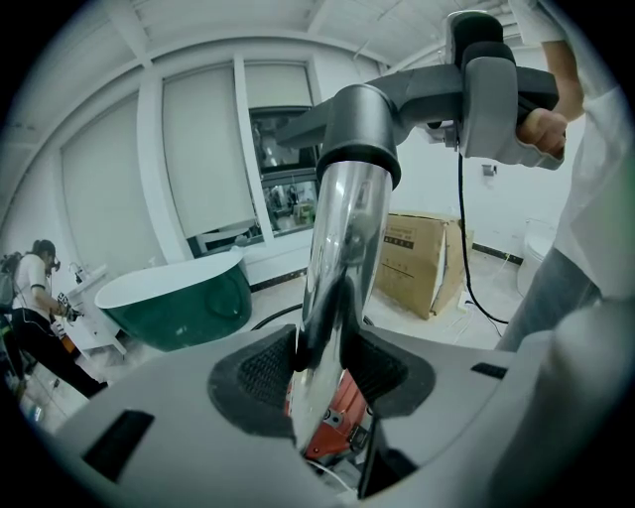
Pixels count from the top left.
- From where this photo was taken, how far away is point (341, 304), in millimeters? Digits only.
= 85
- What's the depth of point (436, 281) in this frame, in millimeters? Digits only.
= 711
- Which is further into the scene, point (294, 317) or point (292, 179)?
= point (292, 179)
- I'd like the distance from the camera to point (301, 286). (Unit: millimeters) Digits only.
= 1491
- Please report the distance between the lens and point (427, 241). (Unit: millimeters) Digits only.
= 711
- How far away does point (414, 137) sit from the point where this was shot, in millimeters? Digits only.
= 1341
